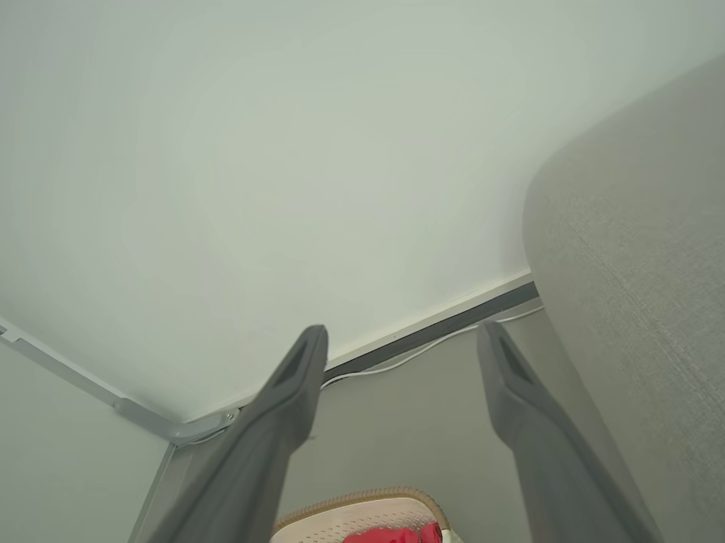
Let me know the depth of the surface at (185, 96). No need to be exact.
Answer:
550 mm.
how far between the surface at (328, 163) and the surface at (113, 87)
No need to be exact.
Answer:
299 mm.
From the camera's point of view, is the surface at (328, 163) more than 1000 mm away?
Answer:
No.
Could you estimate how far the surface at (241, 431) is from the camera? No need to be exact.
Answer:
76 mm.
please estimate depth for the surface at (177, 137)
No need to be exact.
Answer:
584 mm.
Is the surface at (113, 87) in excess of 200 mm from the lens?
Answer:
Yes.
Determine the distance from the surface at (185, 96) to the surface at (241, 431). No need to be exact.
Answer:
587 mm.
Does the surface at (36, 301) sit beyond the 2000 mm mark from the camera?
Answer:
No.
